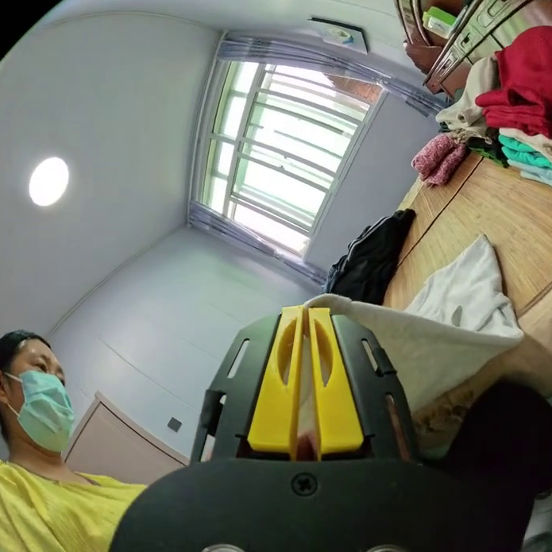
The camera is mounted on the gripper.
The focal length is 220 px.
Does the spot at x=447, y=173 lie farther from the camera than the spot at x=140, y=311?
[a] No
[b] Yes

a

If you measured from the camera, how much farther would the spot at x=318, y=225 be than the spot at x=349, y=160?
[a] 0.6 m
[b] 0.3 m
[c] 0.4 m
[d] 0.2 m

a

So how far away from us is the spot at x=439, y=199 in this picture?
[a] 1.7 m
[b] 3.3 m
[c] 0.9 m

c

Estimate the distance from the camera to the spot at x=140, y=297.
[a] 0.6 m
[b] 2.7 m
[c] 1.2 m

b

How far is the spot at x=139, y=236 located from the spot at x=349, y=160?
[a] 2.9 m
[b] 1.9 m

a

What depth would a depth sensor at the camera report for the spot at x=139, y=236?
[a] 1.6 m
[b] 0.4 m
[c] 3.0 m
[d] 0.8 m

c

